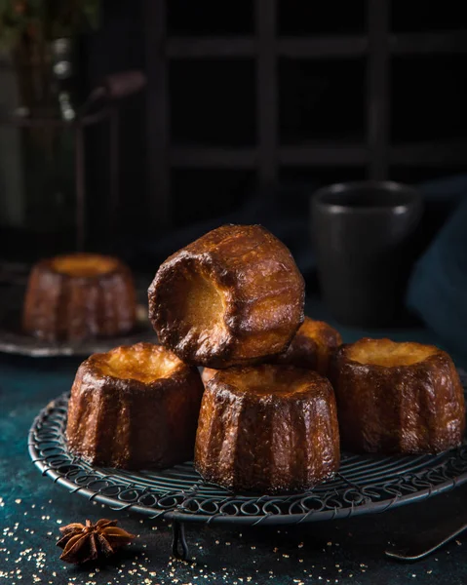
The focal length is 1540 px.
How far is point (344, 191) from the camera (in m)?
0.841
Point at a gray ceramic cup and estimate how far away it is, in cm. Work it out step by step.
Location: (365, 248)
Opposite edges: (361, 326), (368, 181)
Span in the image = sqrt((368 - 361)^2 + (326 - 181)^2) = 145 px
Actual span ≈ 7.6 cm
Distance from the camera = focal length * actual span / span in the image = 1540 * 7.6 / 145 = 80.7 cm
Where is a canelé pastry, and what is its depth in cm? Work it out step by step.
Location: (228, 297)
Opposite edges: (154, 325), (298, 272)
Span in the image = sqrt((298 - 154)^2 + (325 - 272)^2) = 153 px
Actual span ≈ 5.9 cm
Distance from the camera = focal length * actual span / span in the image = 1540 * 5.9 / 153 = 59.4 cm
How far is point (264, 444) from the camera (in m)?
0.575
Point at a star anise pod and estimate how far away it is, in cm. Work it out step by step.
Location: (92, 540)
Opposite edges: (57, 545), (133, 534)
Span in the image = sqrt((133 - 57)^2 + (545 - 534)^2) = 77 px
Actual span ≈ 2.9 cm
Distance from the camera = focal length * actual span / span in the image = 1540 * 2.9 / 77 = 58.0 cm
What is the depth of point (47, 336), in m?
0.762
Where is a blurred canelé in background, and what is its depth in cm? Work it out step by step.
Location: (79, 298)
Opposite edges: (24, 304), (135, 292)
Span in the image = sqrt((135 - 24)^2 + (304 - 292)^2) = 112 px
Actual span ≈ 5.5 cm
Distance from the camera = focal length * actual span / span in the image = 1540 * 5.5 / 112 = 75.6 cm
